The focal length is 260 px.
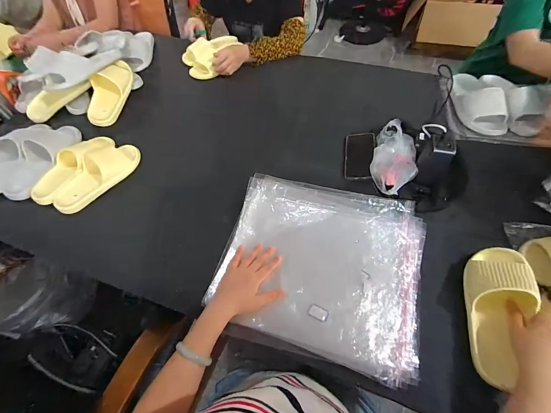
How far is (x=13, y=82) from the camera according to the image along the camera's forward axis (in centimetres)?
95.1

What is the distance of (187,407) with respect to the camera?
0.42 meters

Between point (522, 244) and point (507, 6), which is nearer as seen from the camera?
point (522, 244)

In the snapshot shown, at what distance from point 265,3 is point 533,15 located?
0.99 metres

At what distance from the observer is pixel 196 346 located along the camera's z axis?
47.0cm

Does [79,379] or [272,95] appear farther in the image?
[272,95]

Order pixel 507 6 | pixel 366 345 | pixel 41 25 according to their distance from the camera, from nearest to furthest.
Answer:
1. pixel 366 345
2. pixel 507 6
3. pixel 41 25

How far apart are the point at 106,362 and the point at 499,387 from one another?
83.6 cm

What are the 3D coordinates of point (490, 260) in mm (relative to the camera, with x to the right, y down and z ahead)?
(429, 107, 524)

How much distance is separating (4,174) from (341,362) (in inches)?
38.67

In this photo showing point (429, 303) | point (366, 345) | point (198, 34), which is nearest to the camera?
point (366, 345)

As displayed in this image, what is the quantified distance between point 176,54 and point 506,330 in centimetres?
129.3

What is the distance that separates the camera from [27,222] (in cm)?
76.3

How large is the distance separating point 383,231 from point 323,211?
0.449 ft

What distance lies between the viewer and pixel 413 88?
86.1 centimetres

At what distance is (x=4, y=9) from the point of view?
1.60 metres

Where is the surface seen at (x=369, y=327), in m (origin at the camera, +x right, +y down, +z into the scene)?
(0.173, 0.222, 0.480)

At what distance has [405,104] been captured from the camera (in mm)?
853

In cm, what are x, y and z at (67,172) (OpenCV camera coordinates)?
(-57.3, -9.4, 72.3)

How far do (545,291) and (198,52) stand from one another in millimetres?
1219

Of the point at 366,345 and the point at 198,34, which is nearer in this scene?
the point at 366,345

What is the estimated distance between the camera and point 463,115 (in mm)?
788

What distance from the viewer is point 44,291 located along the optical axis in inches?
30.93
